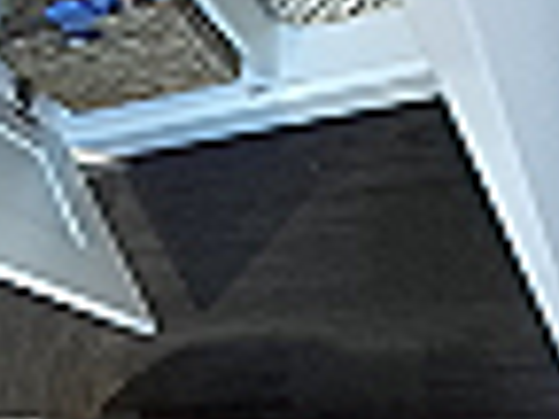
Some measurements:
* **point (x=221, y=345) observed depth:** 38 inches
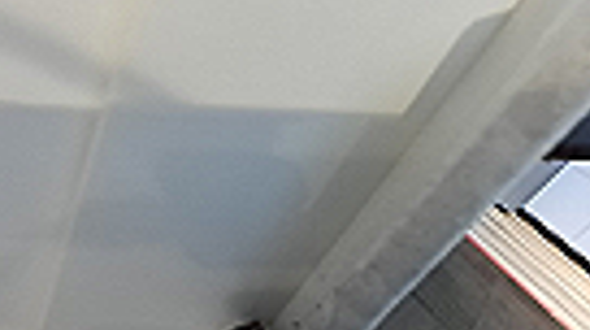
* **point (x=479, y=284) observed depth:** 83 inches
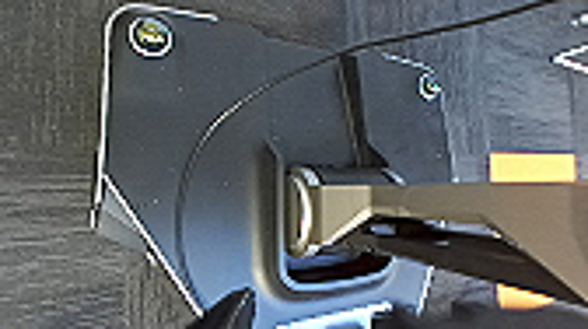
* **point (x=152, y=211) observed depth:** 16 inches
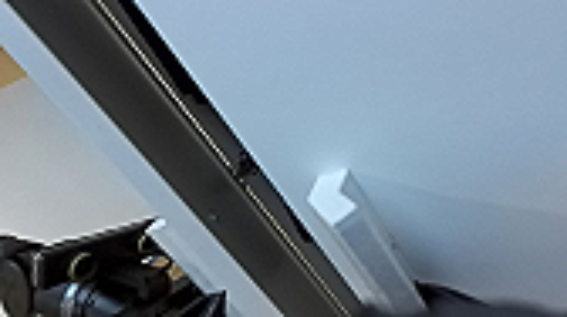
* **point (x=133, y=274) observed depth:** 9 inches
